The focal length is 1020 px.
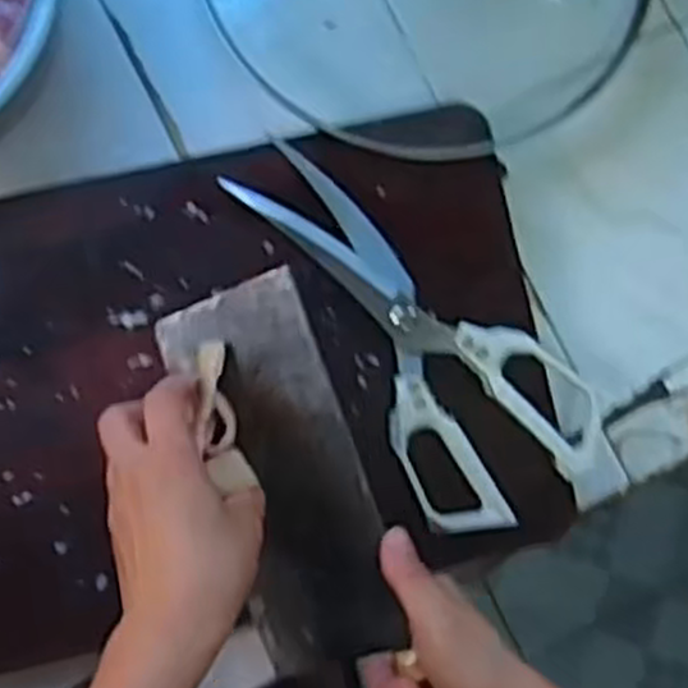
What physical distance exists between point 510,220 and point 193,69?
200mm

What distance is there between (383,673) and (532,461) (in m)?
0.14

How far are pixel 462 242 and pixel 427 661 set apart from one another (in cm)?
22.1

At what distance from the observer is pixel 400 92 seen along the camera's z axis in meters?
0.60

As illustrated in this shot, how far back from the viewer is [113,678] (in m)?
0.43

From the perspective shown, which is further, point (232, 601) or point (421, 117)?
point (421, 117)

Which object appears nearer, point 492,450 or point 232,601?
point 232,601

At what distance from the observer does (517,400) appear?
56.3cm

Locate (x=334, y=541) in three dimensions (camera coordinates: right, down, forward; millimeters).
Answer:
(-5, 102, 523)

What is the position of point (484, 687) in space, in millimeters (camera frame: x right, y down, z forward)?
(65, 161, 478)

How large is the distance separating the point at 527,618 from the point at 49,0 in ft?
3.18

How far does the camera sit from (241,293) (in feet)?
1.76

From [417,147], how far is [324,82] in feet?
0.24

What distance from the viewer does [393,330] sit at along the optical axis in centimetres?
55.9

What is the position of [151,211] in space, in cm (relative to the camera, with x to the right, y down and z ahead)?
(-10.6, -7.2, 55.8)

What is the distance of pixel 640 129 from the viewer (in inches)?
23.97

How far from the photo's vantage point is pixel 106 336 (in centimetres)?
55.4

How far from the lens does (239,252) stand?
564mm

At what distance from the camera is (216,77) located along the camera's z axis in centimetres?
57.8

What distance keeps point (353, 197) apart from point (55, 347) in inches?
7.20
